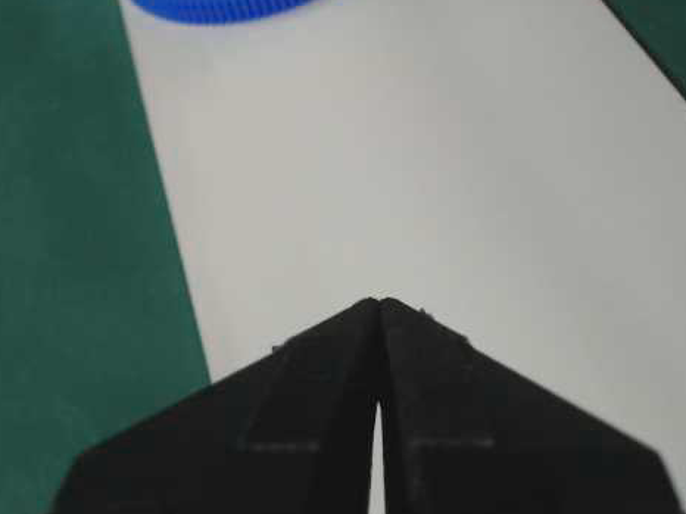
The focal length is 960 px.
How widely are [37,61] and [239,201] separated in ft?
0.58

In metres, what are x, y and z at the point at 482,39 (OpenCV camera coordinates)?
(0.064, -0.100, 0.440)

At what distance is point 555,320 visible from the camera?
1.102ft

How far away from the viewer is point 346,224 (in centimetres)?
38.5

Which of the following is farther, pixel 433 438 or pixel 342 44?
pixel 342 44

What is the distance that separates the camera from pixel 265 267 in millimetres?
380

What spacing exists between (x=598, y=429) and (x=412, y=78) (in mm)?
349

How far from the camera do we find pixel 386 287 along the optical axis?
0.36m

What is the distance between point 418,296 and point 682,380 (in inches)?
3.88

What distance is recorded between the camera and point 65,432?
0.36m

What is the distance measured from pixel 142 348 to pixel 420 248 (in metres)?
0.12

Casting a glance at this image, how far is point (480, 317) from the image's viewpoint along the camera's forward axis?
1.126ft

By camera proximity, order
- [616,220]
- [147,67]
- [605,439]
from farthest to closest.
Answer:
1. [147,67]
2. [616,220]
3. [605,439]

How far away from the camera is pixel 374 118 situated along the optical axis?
0.42 m

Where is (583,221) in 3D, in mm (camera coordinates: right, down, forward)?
(91, -13, 361)

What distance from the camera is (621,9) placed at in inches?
17.28

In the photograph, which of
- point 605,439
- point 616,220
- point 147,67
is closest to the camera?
point 605,439

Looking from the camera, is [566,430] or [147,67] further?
[147,67]

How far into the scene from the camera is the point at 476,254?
1.186 ft

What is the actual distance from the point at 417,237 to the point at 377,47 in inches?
4.70

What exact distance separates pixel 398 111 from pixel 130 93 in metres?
0.14

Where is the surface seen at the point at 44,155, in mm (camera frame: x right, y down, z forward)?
(-141, -48, 464)

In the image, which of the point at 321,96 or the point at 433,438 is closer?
the point at 433,438
